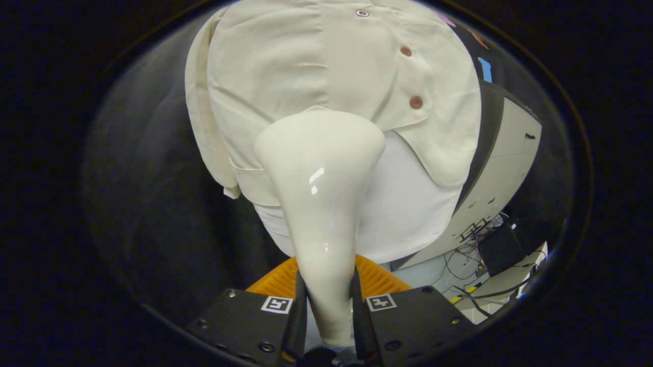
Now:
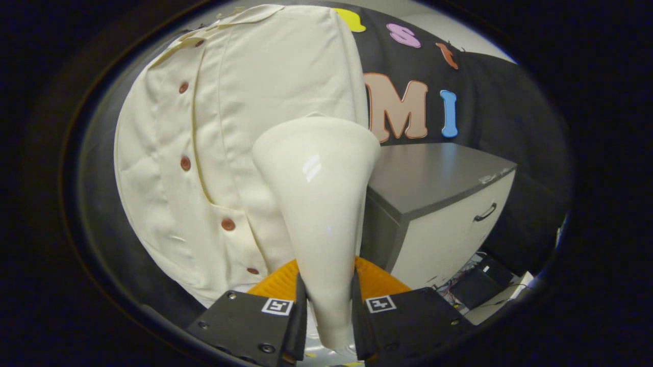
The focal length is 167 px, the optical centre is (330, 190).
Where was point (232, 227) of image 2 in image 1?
[412, 55]
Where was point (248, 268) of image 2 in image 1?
[413, 101]
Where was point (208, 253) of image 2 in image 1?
[369, 77]
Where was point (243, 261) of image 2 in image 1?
[413, 91]
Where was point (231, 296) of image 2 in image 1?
on the gripper
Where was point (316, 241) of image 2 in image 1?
moved
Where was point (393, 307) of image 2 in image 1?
on the gripper
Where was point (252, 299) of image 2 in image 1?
on the gripper
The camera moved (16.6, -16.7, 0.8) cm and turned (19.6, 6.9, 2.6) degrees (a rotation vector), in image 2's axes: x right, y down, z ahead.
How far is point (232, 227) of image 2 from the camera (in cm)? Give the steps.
Same point in image 1: (412, 55)
Lens distortion: too large to triangulate
Estimated depth ≈ 14.9 cm
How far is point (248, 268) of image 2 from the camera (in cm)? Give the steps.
Same point in image 1: (413, 101)
Lens distortion: too large to triangulate
Estimated depth ≈ 16.6 cm
